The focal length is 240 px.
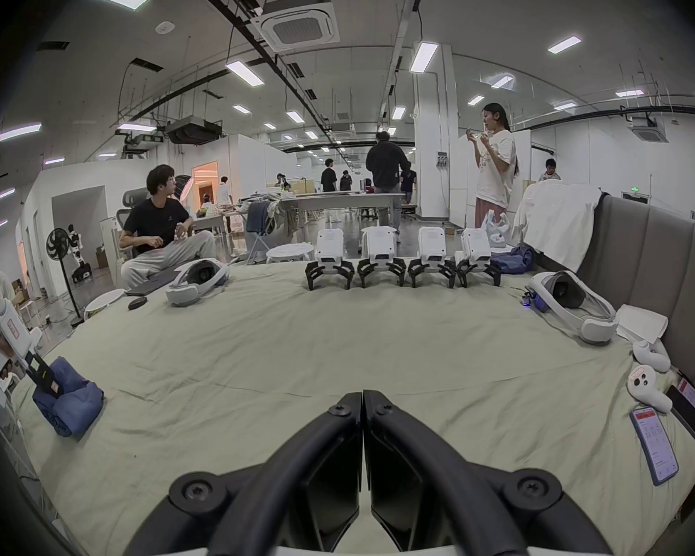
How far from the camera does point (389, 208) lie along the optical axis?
7.717 feet

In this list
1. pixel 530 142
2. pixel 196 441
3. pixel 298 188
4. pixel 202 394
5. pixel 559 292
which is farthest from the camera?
pixel 298 188

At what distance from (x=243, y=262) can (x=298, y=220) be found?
0.956 metres

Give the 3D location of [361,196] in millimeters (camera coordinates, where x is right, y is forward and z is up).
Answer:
(125, 2194, 785)

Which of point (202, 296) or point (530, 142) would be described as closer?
point (202, 296)

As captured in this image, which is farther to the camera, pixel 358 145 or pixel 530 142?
pixel 358 145

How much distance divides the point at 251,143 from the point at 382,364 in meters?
8.091

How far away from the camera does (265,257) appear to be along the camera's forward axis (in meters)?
2.863

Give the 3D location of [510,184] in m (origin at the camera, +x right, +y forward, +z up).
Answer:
(1.208, 1.412, 0.733)

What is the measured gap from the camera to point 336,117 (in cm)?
694.5

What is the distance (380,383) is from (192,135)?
7852 millimetres

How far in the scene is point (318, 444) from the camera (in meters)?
0.063

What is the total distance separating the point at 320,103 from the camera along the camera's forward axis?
6561mm

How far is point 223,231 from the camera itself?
2569mm

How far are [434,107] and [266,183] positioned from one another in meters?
5.562

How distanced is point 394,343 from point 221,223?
2.652 metres

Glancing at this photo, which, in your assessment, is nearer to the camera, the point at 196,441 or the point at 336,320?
the point at 196,441

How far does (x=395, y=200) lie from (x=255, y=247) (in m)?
1.620

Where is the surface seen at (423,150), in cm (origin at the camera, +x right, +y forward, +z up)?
(183.1, 518.0, 322.4)

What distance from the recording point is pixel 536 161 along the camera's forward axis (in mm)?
5585

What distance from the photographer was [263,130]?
6.943 metres

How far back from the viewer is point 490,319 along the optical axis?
49.8 cm

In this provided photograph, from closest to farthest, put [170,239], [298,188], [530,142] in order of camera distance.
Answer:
[170,239] < [530,142] < [298,188]
